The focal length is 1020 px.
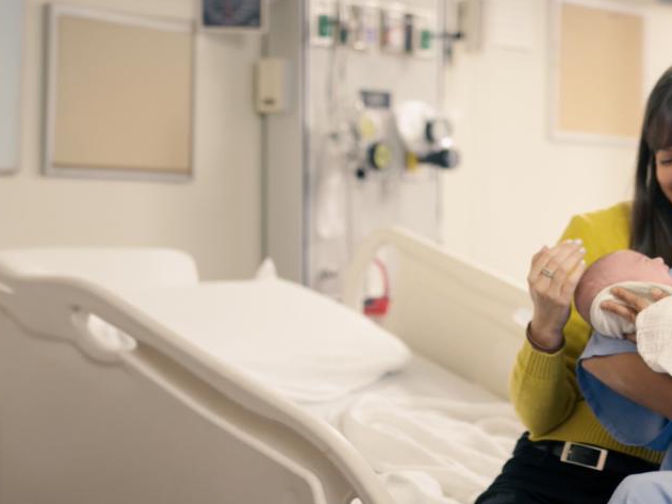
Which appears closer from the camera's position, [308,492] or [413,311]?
[308,492]

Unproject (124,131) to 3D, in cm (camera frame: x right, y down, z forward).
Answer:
(-62, -35, 294)

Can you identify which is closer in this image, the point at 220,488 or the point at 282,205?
the point at 220,488

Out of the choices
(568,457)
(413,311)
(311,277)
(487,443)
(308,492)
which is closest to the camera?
(308,492)

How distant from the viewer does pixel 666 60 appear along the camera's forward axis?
432cm

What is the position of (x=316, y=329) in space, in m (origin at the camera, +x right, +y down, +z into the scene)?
(-0.04, 0.17, 2.24)

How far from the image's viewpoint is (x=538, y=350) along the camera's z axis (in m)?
1.28

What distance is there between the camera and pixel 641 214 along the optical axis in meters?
1.47

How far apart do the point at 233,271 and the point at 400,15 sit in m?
0.99

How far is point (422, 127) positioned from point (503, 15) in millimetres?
689

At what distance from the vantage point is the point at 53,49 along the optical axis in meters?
2.79

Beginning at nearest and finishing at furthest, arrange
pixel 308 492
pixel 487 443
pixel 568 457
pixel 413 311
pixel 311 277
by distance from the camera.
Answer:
pixel 308 492 → pixel 568 457 → pixel 487 443 → pixel 413 311 → pixel 311 277

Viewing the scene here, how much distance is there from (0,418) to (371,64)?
1950 millimetres

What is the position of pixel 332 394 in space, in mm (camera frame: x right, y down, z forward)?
(-8, 298, 2132)

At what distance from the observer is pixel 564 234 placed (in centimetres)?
158

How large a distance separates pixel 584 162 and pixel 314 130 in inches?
57.4

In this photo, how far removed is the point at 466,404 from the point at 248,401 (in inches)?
41.2

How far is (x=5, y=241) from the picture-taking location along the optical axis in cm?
278

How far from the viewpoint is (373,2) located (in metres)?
3.27

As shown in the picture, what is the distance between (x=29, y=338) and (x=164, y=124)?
1.55m

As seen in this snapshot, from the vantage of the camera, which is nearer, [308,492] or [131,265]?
[308,492]

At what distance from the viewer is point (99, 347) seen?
1.39 metres

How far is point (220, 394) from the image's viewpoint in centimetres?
128
